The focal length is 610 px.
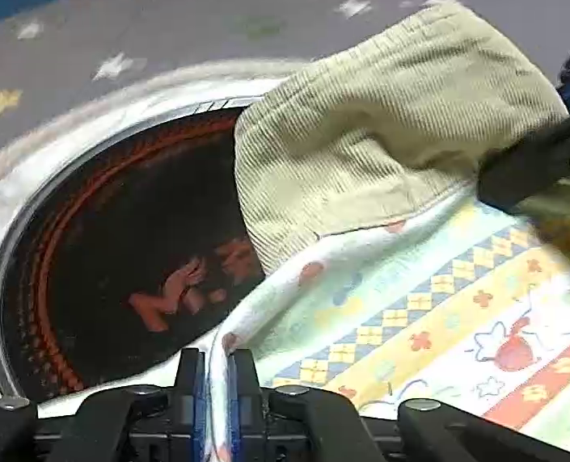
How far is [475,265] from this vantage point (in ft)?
0.643

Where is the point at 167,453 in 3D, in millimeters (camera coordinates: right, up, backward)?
(-20, -40, -100)

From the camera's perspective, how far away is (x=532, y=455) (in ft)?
0.267

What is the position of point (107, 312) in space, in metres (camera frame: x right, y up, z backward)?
(-0.072, -0.033, -0.236)

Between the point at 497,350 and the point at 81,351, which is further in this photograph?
the point at 81,351

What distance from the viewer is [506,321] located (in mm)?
189

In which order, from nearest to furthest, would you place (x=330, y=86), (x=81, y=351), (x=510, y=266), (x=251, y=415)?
1. (x=251, y=415)
2. (x=330, y=86)
3. (x=510, y=266)
4. (x=81, y=351)

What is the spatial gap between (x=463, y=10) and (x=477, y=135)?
0.041m

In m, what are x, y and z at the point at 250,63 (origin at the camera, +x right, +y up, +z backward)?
(-0.020, 0.104, -0.362)

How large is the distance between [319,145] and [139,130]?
0.165m

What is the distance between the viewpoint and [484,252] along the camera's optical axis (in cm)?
19.8

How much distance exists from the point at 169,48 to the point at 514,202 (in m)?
0.264

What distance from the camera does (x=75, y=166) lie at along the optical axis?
30.1cm

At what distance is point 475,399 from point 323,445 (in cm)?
10.1

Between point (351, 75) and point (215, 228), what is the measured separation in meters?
0.115

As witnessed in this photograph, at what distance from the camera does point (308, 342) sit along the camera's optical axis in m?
0.178

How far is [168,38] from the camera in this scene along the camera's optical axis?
390 mm

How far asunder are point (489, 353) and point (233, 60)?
253 mm

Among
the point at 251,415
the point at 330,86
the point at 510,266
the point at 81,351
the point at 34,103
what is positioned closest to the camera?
the point at 251,415

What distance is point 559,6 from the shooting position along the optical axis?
42.3 cm

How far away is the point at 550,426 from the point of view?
0.166 meters
